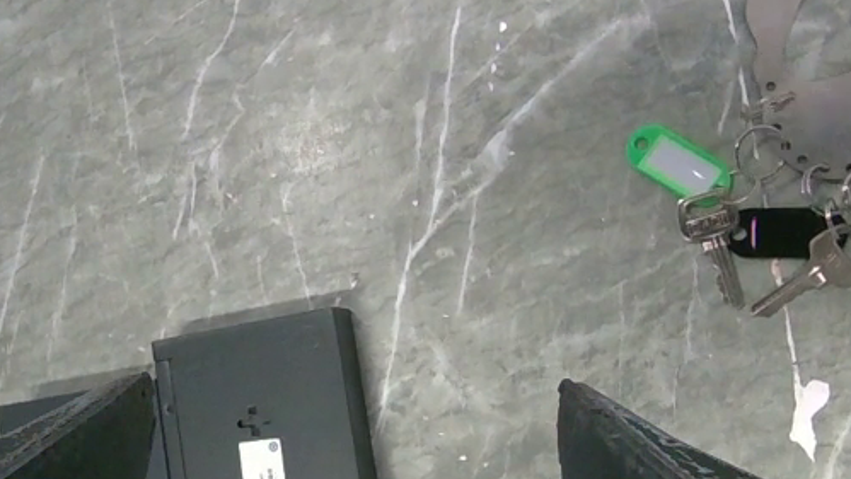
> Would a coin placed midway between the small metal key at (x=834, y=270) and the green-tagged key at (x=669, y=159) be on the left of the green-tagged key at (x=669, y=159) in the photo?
no
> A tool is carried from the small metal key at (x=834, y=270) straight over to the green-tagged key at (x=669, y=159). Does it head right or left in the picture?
left
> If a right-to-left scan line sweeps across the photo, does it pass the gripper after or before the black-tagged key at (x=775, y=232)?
after
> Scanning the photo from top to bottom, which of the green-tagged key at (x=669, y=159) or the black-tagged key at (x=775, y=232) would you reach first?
the green-tagged key
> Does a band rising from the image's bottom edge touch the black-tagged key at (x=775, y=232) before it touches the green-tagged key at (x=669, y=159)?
yes
